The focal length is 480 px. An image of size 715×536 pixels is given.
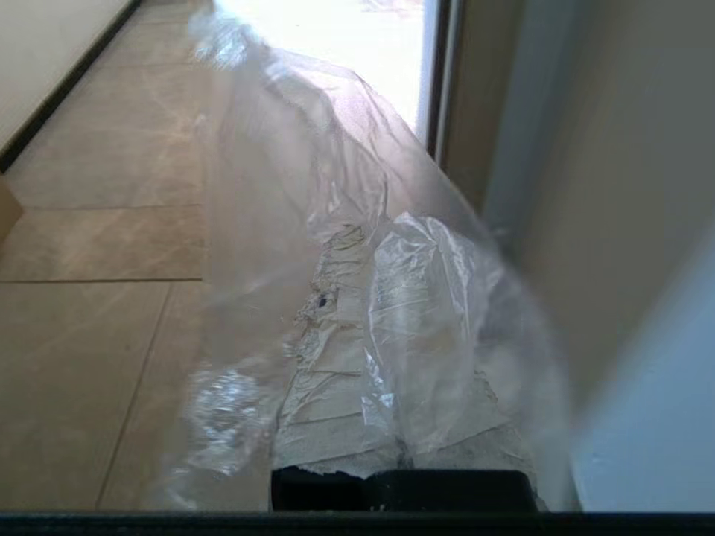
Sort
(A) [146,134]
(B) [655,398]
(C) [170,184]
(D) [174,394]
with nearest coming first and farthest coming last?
(B) [655,398]
(D) [174,394]
(C) [170,184]
(A) [146,134]

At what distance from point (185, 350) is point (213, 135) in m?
0.746

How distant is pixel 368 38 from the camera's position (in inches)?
72.83

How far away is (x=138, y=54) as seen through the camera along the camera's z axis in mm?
1843

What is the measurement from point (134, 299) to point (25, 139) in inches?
32.59

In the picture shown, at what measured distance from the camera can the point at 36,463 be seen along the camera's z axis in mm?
761

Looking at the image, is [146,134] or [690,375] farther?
[146,134]

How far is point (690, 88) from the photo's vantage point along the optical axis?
0.421 meters

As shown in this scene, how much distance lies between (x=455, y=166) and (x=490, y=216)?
0.140 metres

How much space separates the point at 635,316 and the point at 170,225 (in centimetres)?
99.0

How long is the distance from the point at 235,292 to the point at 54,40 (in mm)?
1275

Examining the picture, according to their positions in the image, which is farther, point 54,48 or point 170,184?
point 54,48

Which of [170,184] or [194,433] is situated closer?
[194,433]

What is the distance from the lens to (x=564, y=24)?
652 mm

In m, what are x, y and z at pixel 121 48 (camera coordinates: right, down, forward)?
(-0.948, -0.878, 1.882)

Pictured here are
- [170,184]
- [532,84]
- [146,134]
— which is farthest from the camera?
[146,134]

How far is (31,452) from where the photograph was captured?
2.536 feet

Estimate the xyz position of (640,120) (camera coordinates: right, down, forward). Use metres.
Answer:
(0.281, -0.146, 0.493)

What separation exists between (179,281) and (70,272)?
0.864 ft

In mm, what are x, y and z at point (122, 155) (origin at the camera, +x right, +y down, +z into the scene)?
(-683, -328, 1369)

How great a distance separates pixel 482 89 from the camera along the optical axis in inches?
28.02

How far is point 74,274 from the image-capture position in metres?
1.048

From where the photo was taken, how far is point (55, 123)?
150.3cm
